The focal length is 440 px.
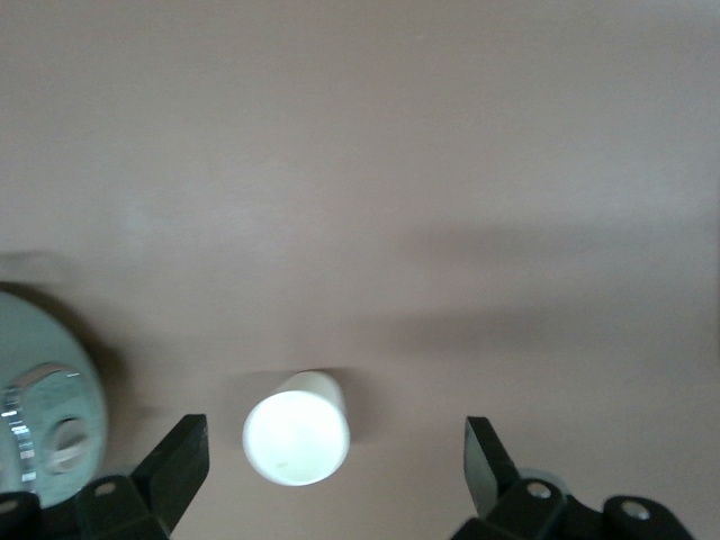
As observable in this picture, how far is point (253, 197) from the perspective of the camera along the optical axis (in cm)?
40.0

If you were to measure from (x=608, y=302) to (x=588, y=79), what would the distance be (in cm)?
20.3

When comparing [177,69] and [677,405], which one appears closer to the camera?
[177,69]

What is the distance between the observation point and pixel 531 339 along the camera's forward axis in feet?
1.348

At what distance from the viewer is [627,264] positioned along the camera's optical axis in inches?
15.86

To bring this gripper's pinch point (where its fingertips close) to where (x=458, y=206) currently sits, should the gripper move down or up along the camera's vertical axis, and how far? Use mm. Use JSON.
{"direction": "up", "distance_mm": 125}

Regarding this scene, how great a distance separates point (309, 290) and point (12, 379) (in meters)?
0.235

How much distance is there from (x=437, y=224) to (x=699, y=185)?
0.242 metres

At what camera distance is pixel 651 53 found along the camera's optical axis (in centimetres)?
38.4

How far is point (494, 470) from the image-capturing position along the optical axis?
4.54 inches

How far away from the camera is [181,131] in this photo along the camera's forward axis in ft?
1.294

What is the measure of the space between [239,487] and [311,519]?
3.08 inches

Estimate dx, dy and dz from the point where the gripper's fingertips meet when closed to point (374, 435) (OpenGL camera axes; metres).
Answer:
(0.020, -0.094, -0.258)

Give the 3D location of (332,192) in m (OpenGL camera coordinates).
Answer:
(-0.028, 0.075, -0.399)

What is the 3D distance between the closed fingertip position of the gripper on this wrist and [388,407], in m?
0.266

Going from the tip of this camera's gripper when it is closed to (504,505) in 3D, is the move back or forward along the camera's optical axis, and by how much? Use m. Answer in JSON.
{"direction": "back", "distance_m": 0.065}

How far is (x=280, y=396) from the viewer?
1.097 ft

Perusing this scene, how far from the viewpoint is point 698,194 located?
39.6 centimetres

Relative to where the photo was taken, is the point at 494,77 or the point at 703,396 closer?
the point at 494,77

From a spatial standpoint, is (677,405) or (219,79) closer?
(219,79)

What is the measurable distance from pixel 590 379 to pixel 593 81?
275 millimetres

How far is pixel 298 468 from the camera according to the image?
34.1 centimetres

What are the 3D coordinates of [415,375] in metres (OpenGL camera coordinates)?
(0.050, -0.096, -0.416)

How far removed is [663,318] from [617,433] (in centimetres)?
11.9

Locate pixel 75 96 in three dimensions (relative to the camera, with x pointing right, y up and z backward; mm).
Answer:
(-261, 162, -392)
